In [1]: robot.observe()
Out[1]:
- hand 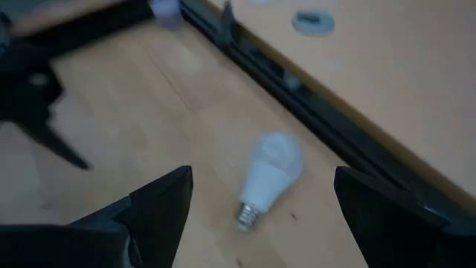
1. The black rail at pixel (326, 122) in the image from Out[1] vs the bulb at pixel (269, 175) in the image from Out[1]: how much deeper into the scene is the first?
5.1 centimetres
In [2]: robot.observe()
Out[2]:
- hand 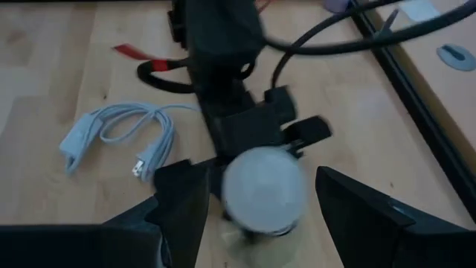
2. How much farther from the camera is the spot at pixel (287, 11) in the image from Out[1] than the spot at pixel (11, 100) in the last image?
11.5 centimetres
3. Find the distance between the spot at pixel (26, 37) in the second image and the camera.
40.2 centimetres
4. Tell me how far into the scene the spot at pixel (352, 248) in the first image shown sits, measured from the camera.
23.2 centimetres
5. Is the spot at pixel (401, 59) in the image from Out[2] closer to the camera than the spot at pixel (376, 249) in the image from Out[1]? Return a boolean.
false
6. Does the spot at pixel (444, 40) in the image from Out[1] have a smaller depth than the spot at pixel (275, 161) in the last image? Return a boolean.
false
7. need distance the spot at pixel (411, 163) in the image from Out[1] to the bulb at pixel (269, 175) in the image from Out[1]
16.9 centimetres
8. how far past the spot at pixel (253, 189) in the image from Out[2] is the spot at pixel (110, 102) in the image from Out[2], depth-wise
19.1 centimetres
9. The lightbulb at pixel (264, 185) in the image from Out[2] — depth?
16.4 centimetres
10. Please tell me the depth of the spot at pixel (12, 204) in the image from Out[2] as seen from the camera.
27.6 centimetres
